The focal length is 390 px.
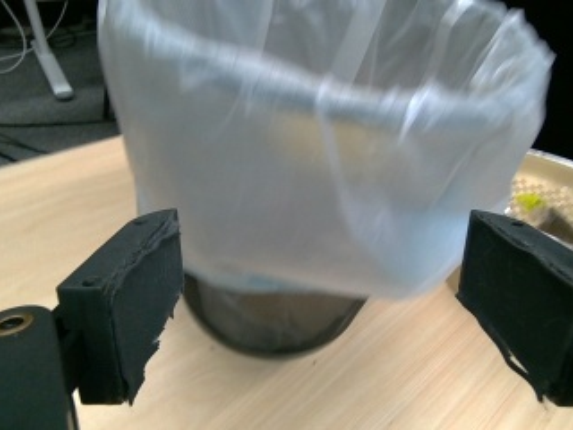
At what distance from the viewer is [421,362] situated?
1.209ft

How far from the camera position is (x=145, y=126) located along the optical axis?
0.551ft

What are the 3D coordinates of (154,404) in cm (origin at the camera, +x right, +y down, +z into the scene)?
(-10.6, 15.2, 31.1)

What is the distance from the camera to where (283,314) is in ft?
1.01

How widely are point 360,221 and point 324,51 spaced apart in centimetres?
21.1

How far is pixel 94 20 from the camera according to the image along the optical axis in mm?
2040

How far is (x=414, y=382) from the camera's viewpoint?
0.35 m

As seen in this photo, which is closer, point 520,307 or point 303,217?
point 520,307

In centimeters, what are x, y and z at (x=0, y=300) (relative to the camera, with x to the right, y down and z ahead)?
(-25.7, 7.7, 34.9)

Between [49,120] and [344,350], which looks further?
[49,120]

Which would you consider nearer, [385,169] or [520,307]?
[520,307]

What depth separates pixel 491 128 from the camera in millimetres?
157

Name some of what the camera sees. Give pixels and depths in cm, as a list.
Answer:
- bag (321,135): 14.2 cm

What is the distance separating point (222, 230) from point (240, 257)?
1.8 centimetres

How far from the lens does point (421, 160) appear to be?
155mm

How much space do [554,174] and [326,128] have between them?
0.39m

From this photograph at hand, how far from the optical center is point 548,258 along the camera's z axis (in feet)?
0.24

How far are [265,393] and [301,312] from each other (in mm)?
83
